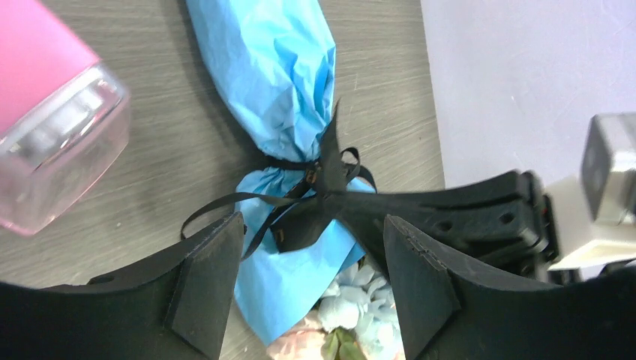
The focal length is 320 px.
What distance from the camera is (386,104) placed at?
0.531 meters

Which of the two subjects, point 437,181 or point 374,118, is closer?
point 374,118

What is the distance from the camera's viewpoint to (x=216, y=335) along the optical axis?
11.2 cm

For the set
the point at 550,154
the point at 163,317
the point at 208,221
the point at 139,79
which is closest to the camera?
the point at 163,317

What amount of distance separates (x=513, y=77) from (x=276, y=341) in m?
0.580

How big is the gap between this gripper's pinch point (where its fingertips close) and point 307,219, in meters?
0.112

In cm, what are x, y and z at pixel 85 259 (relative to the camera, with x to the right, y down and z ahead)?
(-18.2, 6.2, 25.0)

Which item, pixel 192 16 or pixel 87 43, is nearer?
pixel 87 43

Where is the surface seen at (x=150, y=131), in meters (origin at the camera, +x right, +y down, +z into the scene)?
(-0.147, -0.043, 0.283)

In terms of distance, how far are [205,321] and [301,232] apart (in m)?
0.168

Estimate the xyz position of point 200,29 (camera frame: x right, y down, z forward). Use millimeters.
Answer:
(-104, -134, 286)

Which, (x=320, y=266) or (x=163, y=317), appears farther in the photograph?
(x=320, y=266)

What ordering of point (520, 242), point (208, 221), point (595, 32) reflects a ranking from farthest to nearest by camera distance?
point (595, 32) → point (208, 221) → point (520, 242)

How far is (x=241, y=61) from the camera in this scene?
0.275 meters

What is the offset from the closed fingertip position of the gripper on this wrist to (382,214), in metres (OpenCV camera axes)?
(0.045, 0.004, 0.060)

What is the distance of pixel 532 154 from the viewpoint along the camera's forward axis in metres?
0.595

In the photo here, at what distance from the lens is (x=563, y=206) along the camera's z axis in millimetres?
170

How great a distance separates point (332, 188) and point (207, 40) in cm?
17.8

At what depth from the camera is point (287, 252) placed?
0.896 ft

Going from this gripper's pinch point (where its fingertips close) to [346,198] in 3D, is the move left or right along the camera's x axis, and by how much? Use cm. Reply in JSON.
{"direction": "right", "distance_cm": 2.2}

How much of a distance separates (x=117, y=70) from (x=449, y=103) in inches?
23.24

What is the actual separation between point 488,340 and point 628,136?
0.140 meters

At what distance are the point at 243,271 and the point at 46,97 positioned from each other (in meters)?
0.229

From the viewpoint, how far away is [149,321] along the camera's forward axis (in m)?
0.068

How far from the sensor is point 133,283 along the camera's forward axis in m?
0.070

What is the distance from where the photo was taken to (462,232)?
17.9 centimetres

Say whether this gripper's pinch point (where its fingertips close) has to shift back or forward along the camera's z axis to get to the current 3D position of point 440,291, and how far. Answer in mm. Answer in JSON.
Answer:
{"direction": "back", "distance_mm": 67}
